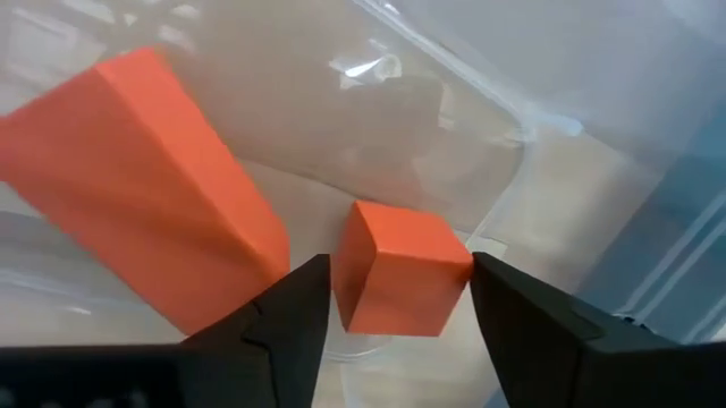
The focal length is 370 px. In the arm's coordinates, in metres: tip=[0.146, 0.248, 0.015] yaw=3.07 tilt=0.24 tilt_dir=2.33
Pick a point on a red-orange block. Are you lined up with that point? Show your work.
Red-orange block: pixel (402, 258)
Where the gripper would land: (406, 266)
Error right in the image ≈ -0.004 m
Error up in the image ≈ 0.010 m
Image right, in the arm's axes = (cos(yaw), sin(yaw)) = (cos(3.07), sin(3.07)) = (-0.997, 0.072)
Image up, in the arm's axes = (-sin(yaw), cos(yaw)) = (-0.072, -0.997)
Move = error right × image right + error up × image up = -0.004 × (-0.997, 0.072) + 0.010 × (-0.072, -0.997) = (0.003, -0.010) m
Goal = tip + move = (0.146, 0.248) + (0.003, -0.010) = (0.149, 0.238) m
Length of the move = √(0.003² + (-0.010)²) = 0.010 m
Lined up (within 0.02 m)? 0.010 < 0.02, so yes
